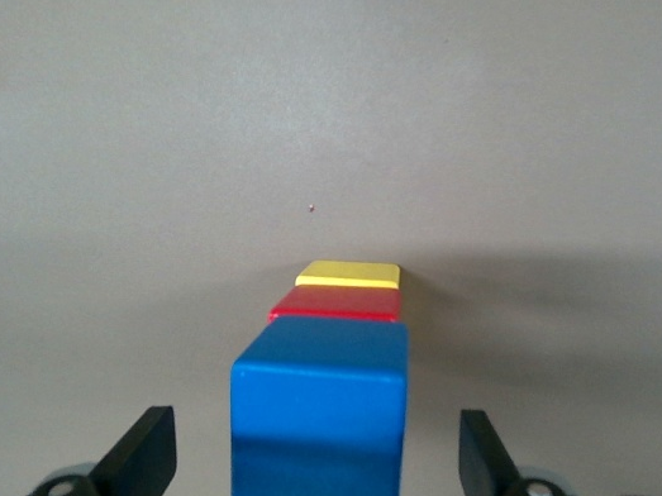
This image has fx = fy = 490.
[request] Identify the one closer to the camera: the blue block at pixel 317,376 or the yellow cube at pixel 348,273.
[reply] The blue block.
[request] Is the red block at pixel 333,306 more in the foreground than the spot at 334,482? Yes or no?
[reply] No.
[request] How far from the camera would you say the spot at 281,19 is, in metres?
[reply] 0.265 m.
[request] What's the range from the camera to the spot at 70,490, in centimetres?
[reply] 10.9 cm.
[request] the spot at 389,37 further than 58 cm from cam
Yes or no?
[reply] No.
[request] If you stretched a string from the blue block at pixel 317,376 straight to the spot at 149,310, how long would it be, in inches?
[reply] 7.9 in.
